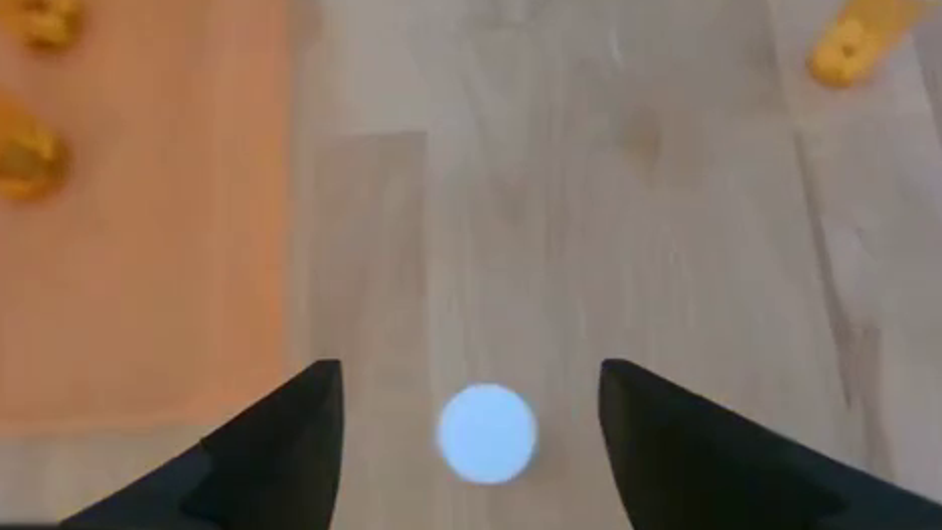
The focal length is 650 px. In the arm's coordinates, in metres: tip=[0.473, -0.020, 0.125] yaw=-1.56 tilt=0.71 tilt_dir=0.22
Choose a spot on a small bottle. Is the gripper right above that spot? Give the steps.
Small bottle: pixel (486, 432)
Going straight down, the gripper lands at: (502, 436)
Error right in the picture: about -0.004 m
Error up in the picture: about 0.001 m
Picture right, in the arm's axes = (cos(yaw), sin(yaw)) = (cos(-1.56), sin(-1.56)) = (0.011, -1.000)
Picture up, in the arm's axes = (-sin(yaw), cos(yaw)) = (1.000, 0.011)
Move = error right * picture right + error up * picture up = -0.004 * (0.011, -1.000) + 0.001 * (1.000, 0.011) = (0.001, 0.004) m
Goal = tip + move = (0.473, -0.020) + (0.001, 0.004) = (0.474, -0.016) m
Length of the move = sqrt(0.001^2 + 0.004^2) = 0.004 m
Lined up (within 0.02 m)? 0.004 < 0.02, so yes
